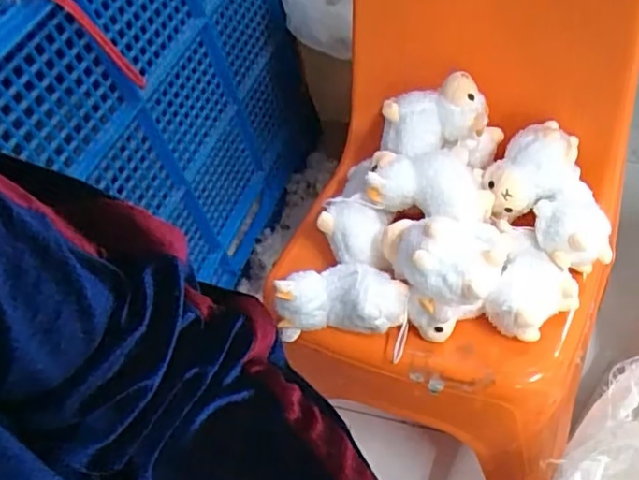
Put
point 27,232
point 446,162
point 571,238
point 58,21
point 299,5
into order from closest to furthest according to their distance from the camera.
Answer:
point 27,232 → point 571,238 → point 446,162 → point 58,21 → point 299,5

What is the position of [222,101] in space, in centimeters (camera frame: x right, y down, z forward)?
(-13.2, -19.7, 93.1)

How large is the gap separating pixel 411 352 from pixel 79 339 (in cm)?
32.3

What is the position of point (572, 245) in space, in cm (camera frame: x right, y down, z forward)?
(22.9, 0.4, 51.2)

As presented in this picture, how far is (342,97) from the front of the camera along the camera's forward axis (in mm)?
996

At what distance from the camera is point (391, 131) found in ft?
2.001

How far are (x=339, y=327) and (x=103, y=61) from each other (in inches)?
15.16

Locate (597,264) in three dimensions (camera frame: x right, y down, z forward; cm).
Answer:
(27.6, 2.3, 55.6)

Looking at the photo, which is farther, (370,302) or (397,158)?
(397,158)

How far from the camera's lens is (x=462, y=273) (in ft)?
1.581

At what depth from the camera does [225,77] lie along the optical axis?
91.0 cm

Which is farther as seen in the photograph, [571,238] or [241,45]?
[241,45]

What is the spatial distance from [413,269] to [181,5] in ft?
1.656

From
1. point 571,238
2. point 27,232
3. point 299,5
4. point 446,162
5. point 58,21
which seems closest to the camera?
point 27,232

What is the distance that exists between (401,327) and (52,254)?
0.322 metres

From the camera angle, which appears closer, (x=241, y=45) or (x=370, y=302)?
(x=370, y=302)

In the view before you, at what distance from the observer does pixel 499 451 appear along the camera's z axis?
592mm

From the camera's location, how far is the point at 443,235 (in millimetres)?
496

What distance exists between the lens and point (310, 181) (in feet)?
3.782

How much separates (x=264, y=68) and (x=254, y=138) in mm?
113

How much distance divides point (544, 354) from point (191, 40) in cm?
61.9

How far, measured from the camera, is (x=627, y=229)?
1.054 metres

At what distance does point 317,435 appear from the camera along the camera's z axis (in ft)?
1.019
